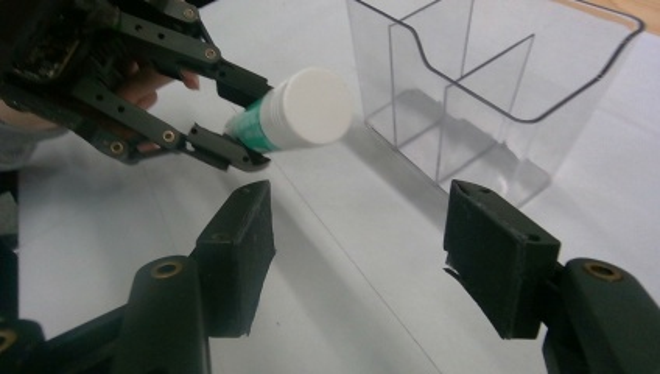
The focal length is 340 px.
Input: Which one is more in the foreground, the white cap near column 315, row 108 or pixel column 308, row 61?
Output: white cap near column 315, row 108
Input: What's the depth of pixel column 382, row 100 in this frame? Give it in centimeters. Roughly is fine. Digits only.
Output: 22
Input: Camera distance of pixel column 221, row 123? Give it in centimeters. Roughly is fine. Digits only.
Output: 30
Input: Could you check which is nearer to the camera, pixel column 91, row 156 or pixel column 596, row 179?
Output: pixel column 596, row 179
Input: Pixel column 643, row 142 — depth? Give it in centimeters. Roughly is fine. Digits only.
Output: 21
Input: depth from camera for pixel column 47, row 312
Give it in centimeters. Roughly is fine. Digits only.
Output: 22
